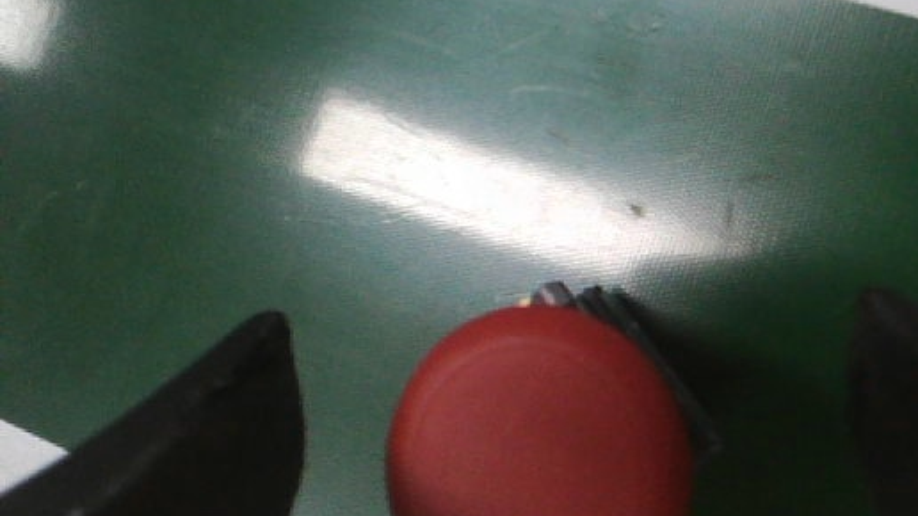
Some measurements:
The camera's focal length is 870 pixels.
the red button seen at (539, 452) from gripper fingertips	0.02 m
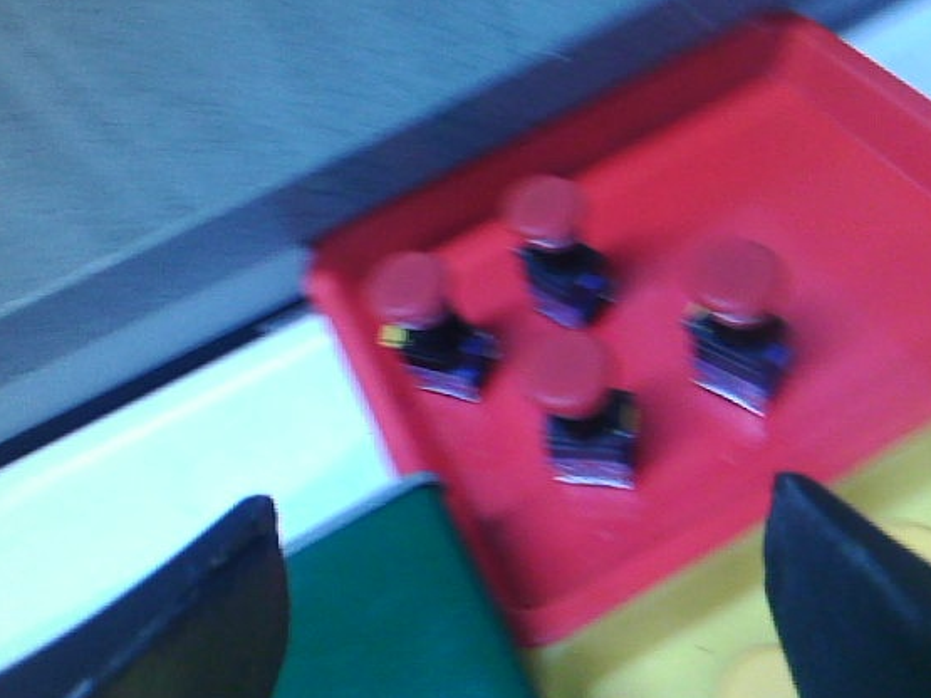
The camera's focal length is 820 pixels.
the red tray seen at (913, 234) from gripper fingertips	0.36 m
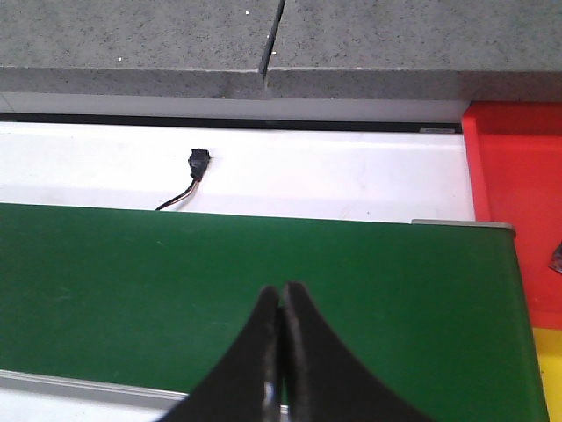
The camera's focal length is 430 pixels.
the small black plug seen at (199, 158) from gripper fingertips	0.41 m
